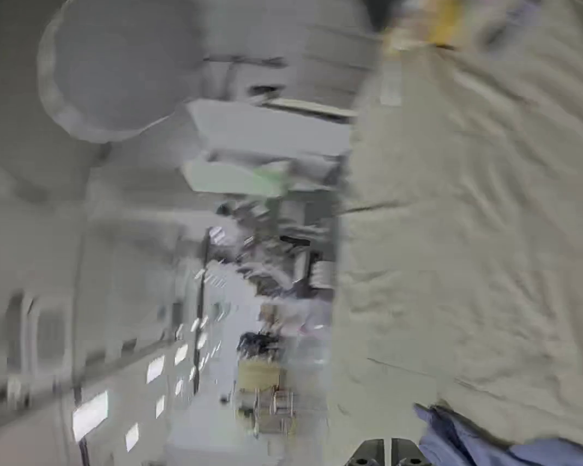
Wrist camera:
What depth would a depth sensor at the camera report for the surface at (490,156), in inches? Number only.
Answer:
15.0
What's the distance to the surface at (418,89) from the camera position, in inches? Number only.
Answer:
26.8
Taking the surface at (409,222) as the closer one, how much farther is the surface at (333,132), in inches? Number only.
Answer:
105.4
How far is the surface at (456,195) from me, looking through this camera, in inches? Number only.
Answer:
17.9
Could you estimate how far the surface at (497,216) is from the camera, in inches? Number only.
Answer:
13.6
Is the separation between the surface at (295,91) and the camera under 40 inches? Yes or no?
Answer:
No
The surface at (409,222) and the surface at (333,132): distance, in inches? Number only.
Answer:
113.6
